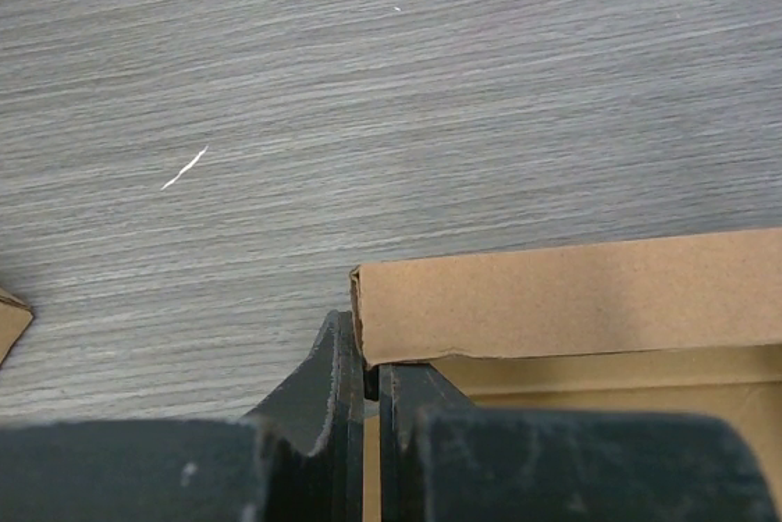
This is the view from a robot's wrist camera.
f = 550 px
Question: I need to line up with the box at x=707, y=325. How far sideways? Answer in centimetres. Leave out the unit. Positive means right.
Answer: +6.6

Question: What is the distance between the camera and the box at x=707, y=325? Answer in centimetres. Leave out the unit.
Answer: 10.4

